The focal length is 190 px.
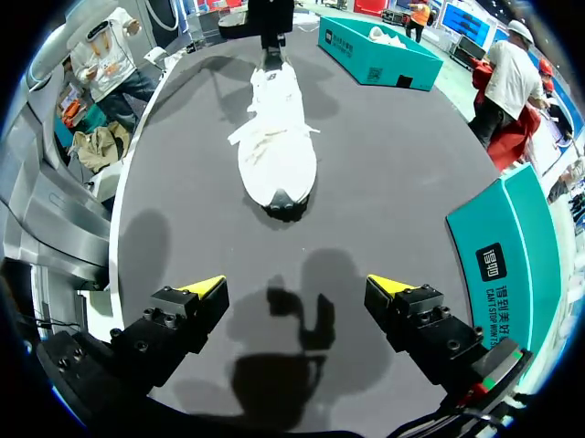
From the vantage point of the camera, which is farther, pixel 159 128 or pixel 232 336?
pixel 159 128

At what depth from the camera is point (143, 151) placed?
0.346 m

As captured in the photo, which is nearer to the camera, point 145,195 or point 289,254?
point 289,254

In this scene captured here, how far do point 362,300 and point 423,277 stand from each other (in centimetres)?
10.7

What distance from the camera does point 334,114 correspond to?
368 mm

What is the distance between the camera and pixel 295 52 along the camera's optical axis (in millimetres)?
526

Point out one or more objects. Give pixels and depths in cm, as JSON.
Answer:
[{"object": "shoe", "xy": [274, 147], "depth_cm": 21.5}]

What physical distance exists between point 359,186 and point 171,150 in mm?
383

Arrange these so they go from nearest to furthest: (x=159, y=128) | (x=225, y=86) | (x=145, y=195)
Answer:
(x=145, y=195), (x=159, y=128), (x=225, y=86)

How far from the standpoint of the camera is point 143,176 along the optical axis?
0.314m

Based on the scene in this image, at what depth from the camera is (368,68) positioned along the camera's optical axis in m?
0.379

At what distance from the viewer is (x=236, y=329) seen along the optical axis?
0.213 m

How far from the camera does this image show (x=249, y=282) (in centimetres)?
24.0

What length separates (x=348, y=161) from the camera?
317mm

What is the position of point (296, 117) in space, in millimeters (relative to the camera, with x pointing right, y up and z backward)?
(0, 121, -232)

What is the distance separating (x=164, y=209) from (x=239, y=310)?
0.214m

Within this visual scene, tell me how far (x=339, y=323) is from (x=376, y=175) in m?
0.239

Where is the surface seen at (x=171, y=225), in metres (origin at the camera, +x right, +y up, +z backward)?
(-0.207, -0.026, -0.271)
